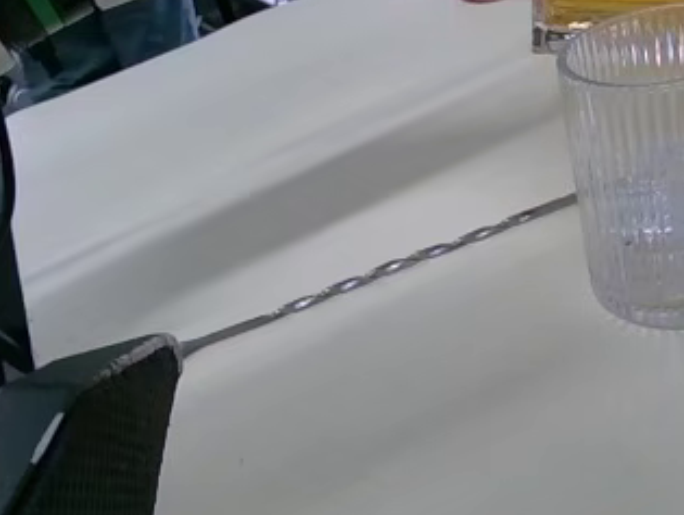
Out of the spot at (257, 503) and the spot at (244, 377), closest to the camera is the spot at (257, 503).
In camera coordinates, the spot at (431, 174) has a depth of 43.2 centimetres.
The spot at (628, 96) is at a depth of 25.2 centimetres.
